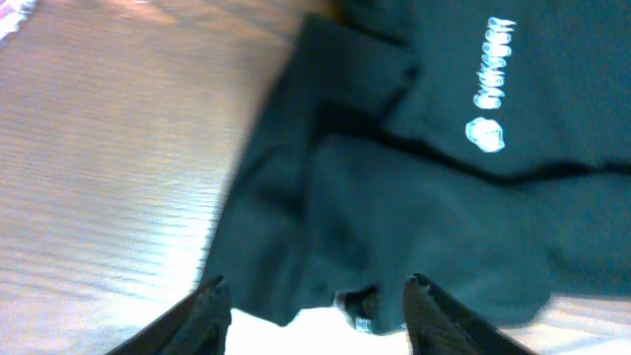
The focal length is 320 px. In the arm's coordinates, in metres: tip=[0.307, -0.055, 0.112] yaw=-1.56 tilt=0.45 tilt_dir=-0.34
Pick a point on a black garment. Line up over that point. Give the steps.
Black garment: pixel (371, 200)
Spot straight below the gripper: (288, 223)
Error right in the picture ≈ 0.051 m
Error up in the picture ≈ 0.015 m
Picture right, in the arm's axes = (cos(yaw), sin(yaw)) = (cos(-1.56), sin(-1.56)) = (0.011, -1.000)
Picture up, in the arm's axes = (-sin(yaw), cos(yaw)) = (1.000, 0.011)
Move = error right × picture right + error up × picture up = 0.051 × (0.011, -1.000) + 0.015 × (1.000, 0.011) = (0.016, -0.051) m
Goal = tip + move = (0.307, -0.055) + (0.016, -0.051) = (0.323, -0.106) m
Distance to move = √(0.016² + (-0.051)²) = 0.053 m
Lined up to begin with (within 0.02 m)? 0.053 ≥ 0.02, so no
